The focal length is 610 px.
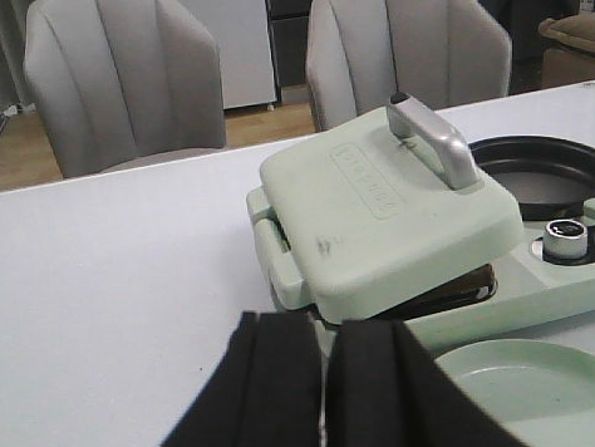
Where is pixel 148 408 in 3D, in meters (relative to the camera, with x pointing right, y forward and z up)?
(-0.113, 0.481, -0.141)

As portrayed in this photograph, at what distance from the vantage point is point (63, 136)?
5.178ft

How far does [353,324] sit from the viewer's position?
0.11m

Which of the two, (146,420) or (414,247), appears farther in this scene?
(146,420)

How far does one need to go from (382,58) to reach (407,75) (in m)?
0.07

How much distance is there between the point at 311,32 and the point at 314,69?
3.97 inches

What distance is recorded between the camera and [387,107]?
55.2 cm

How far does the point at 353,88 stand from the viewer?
1421 millimetres

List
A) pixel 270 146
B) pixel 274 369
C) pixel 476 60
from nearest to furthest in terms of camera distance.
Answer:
pixel 274 369, pixel 270 146, pixel 476 60

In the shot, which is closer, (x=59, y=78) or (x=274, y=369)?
(x=274, y=369)

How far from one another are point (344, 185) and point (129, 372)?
23.7 centimetres

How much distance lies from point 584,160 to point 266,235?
0.34 meters

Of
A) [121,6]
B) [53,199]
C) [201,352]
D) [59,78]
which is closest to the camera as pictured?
[201,352]

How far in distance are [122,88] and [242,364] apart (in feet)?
5.67

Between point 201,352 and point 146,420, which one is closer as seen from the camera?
point 146,420

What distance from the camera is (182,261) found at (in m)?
0.67

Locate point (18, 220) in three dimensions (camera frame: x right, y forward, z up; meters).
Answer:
(-0.349, 0.796, 0.004)

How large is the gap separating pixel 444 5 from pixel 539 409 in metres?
1.18

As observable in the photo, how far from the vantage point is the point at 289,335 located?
0.334 feet

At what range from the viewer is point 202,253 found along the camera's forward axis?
678mm

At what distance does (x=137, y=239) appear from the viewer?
0.72m

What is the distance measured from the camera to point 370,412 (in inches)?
3.40

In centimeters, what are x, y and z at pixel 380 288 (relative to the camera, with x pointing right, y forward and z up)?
(5.8, 42.8, -4.5)
